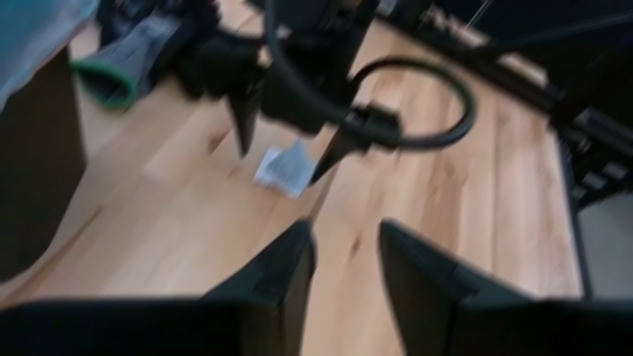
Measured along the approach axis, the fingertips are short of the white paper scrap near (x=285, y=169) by 24.3 centimeters.
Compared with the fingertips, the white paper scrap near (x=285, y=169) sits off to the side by 4.8 centimeters to the left.
